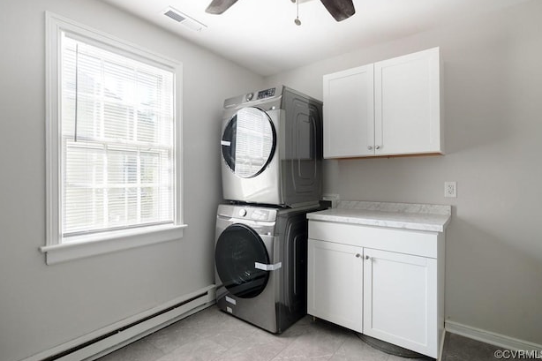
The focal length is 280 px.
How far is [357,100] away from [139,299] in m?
2.30

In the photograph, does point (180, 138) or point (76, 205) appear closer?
point (76, 205)

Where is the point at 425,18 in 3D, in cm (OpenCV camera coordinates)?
(117, -123, 213)

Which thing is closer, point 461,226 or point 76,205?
point 76,205

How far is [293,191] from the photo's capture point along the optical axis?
2318 millimetres

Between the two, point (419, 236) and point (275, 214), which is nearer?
point (419, 236)

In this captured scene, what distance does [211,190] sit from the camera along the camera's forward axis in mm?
2695

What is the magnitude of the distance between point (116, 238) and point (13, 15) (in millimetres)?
1435

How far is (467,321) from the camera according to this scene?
2.13 m

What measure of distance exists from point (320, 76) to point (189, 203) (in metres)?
1.83

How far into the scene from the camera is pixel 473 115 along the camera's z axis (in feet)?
6.94

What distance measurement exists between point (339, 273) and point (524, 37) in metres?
2.10

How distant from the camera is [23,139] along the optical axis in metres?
1.58

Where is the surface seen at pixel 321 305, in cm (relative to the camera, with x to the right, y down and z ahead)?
(39, 97, 218)

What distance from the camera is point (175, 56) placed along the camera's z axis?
237 centimetres

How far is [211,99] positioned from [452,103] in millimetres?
2058

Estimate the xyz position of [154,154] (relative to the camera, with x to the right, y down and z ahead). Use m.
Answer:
(-0.95, -0.21, 2.26)

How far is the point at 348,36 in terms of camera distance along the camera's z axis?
2.40 metres

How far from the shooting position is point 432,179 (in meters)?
2.27

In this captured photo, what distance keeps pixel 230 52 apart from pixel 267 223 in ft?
5.63

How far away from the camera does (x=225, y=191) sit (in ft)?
8.43
